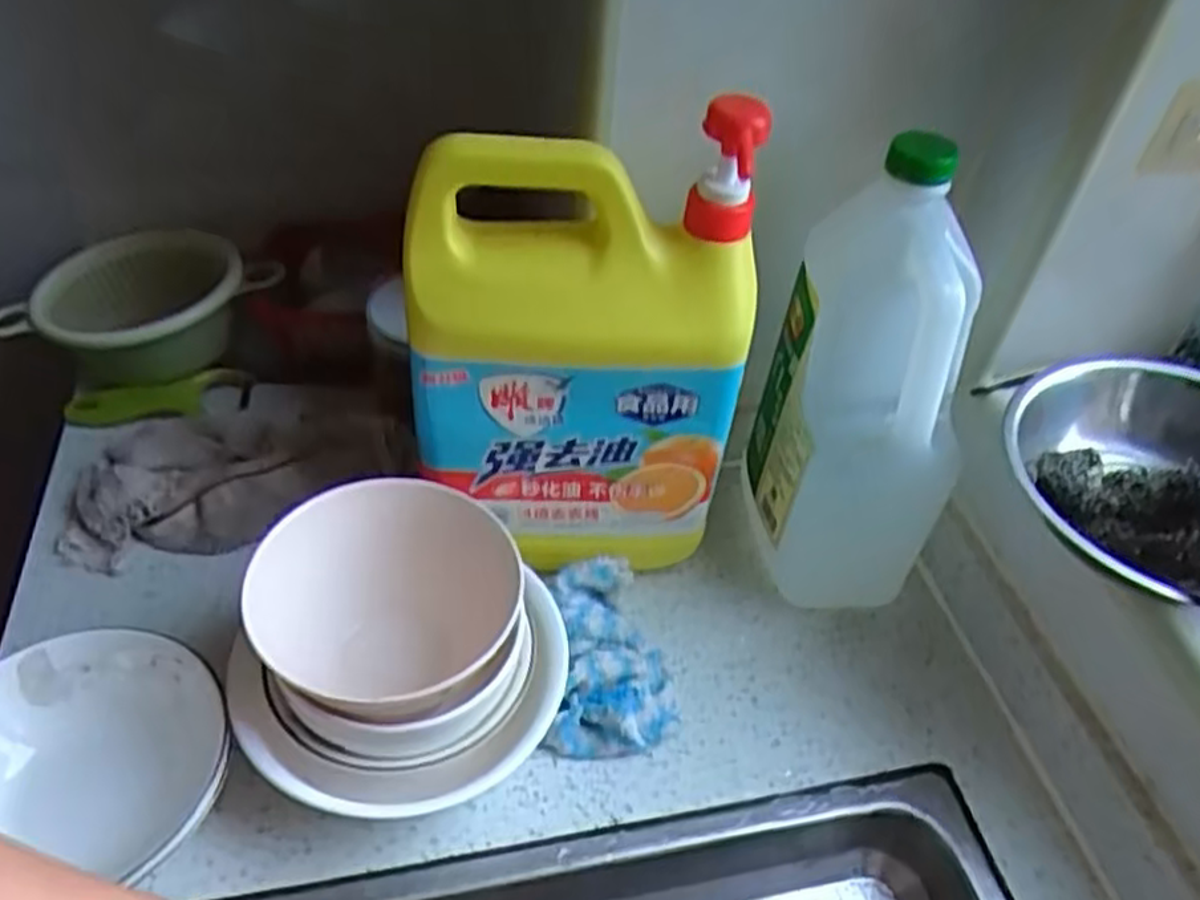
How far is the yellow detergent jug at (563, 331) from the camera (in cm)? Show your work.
Opposite edges: (548, 137), (548, 568)
True size: about 23.1 cm
Size in pixels = 568 - 137 = 431 px
Focal length: about 890 px
Distance from the camera = focal length * true size / size in pixels = 890 * 23.1 / 431 = 47.7 cm
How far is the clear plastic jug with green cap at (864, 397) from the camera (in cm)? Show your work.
Opposite edges: (945, 138), (810, 608)
True size: about 28.5 cm
Size in pixels = sqrt((945 - 810)^2 + (608 - 138)^2) = 489 px
Distance from the camera = focal length * true size / size in pixels = 890 * 28.5 / 489 = 51.9 cm
